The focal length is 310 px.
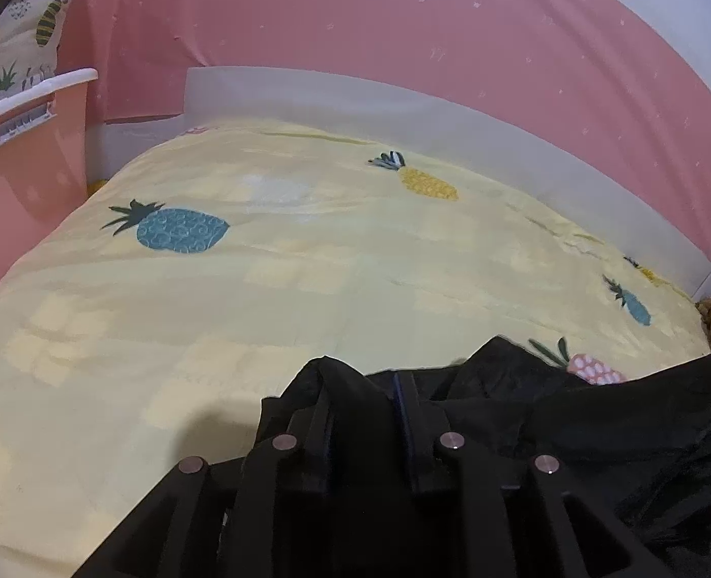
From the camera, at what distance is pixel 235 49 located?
1.682 feet

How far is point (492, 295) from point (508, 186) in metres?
0.396

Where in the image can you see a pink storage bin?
[23,147]

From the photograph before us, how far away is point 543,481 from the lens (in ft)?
0.179

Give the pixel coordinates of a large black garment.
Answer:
(603, 433)

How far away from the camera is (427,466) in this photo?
0.227 feet

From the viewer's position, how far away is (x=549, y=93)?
46.8 centimetres

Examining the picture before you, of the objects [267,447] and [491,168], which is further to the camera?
[491,168]

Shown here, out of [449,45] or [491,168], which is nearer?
[449,45]

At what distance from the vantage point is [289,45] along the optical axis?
505 mm

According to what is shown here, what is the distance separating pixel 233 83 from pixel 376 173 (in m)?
0.419

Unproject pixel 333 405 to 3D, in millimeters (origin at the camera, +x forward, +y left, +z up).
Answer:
(99, 8, -39)

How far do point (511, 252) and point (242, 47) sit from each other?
27.50 inches

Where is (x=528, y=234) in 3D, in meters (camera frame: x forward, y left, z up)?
(0.516, -0.321, 0.104)

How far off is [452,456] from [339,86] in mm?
673

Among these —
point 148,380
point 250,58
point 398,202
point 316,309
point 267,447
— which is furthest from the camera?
point 250,58

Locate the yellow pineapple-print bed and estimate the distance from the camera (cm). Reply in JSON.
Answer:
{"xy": [323, 269], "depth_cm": 31.4}

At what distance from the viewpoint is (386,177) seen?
1.684 feet

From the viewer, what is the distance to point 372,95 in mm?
555

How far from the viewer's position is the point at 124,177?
357 mm
